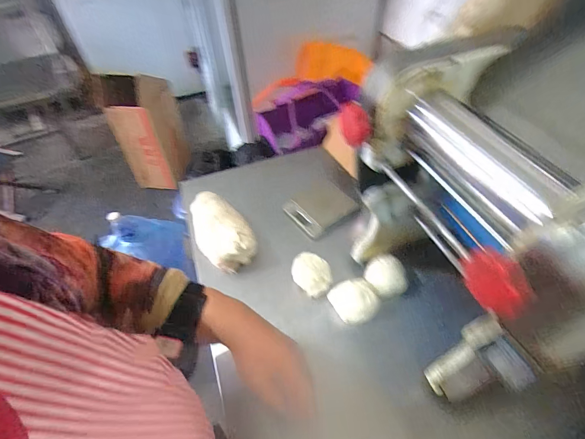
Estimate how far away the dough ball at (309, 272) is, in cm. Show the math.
Endpoints: (311, 252), (311, 297)
Actual size: about 7.7 cm
Size in the image = 297 - 252 = 45 px
Focal length: about 330 px
Depth = focal length * actual size / size in the image = 330 * 7.7 / 45 = 56.5 cm
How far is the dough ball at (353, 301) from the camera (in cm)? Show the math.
Endpoints: (341, 281), (368, 321)
Actual size: about 7.9 cm
Size in the image = sqrt((368 - 341)^2 + (321 - 281)^2) = 48 px
Depth = focal length * actual size / size in the image = 330 * 7.9 / 48 = 54.3 cm
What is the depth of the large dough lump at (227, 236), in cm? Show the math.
Endpoints: (190, 202), (250, 262)
Actual size: about 16.3 cm
Size in the image = sqrt((250 - 190)^2 + (262 - 202)^2) = 85 px
Depth = focal length * actual size / size in the image = 330 * 16.3 / 85 = 63.3 cm
